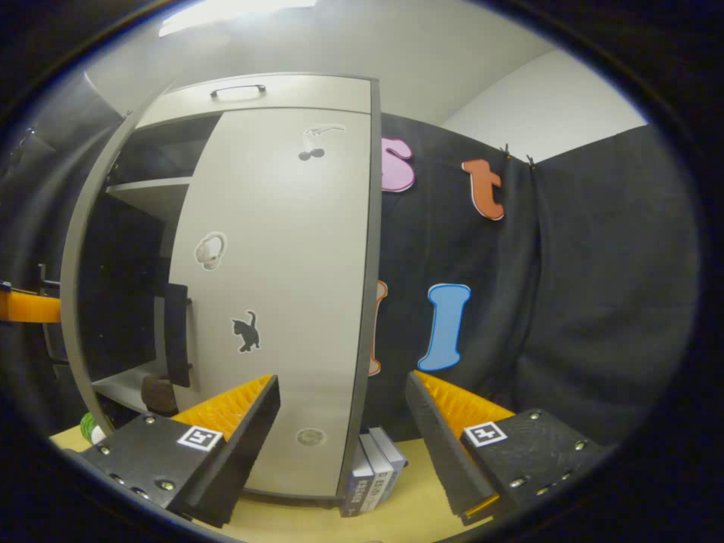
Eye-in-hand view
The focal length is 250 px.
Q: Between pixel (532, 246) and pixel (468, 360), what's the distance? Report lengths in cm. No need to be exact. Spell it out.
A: Fifty centimetres
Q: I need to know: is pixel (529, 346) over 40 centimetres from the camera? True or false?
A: True
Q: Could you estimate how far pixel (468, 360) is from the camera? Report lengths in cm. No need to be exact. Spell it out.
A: Sixty-seven centimetres
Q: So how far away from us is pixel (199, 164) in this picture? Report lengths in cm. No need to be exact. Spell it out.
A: Twenty-five centimetres
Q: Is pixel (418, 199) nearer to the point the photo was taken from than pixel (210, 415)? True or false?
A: False
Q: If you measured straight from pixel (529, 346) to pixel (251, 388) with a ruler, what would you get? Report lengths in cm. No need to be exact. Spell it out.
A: Ninety centimetres
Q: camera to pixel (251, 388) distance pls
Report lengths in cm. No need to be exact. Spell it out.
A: Eleven centimetres
